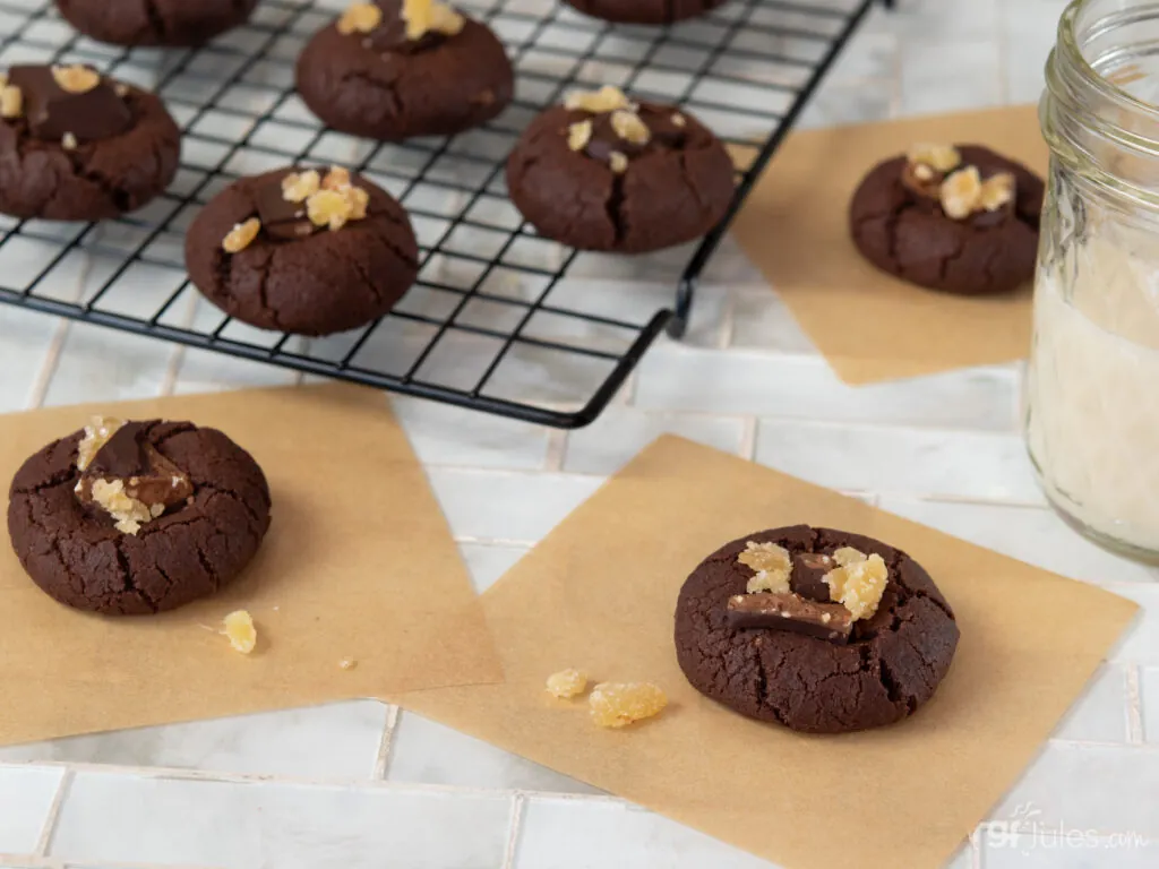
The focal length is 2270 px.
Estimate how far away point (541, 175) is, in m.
0.580
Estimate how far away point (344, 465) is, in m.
0.544
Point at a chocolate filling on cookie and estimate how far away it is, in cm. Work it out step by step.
Position in the image: (808, 591)
Edges: (728, 599), (884, 587)
Size in pixels = √((884 - 728)² + (599 - 587)²) = 156 px
Real size ≈ 3.3 cm
Distance = focal length × real size / size in pixels = 2270 × 3.3 / 156 = 48.0 cm
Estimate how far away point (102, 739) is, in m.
0.479
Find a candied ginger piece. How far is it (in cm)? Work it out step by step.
Position in the image: (625, 703)
Edges: (587, 707), (667, 696)
Size in pixels = √((667 - 587)² + (707 - 696)²) = 81 px
Real size ≈ 1.7 cm
Distance = focal length × real size / size in pixels = 2270 × 1.7 / 81 = 47.6 cm
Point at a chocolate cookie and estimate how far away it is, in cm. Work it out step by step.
Position in the image: (815, 634)
Edges: (676, 616), (956, 645)
Size in pixels = √((956 - 676)² + (645 - 616)²) = 281 px
Real size ≈ 5.9 cm
Distance = focal length × real size / size in pixels = 2270 × 5.9 / 281 = 47.7 cm
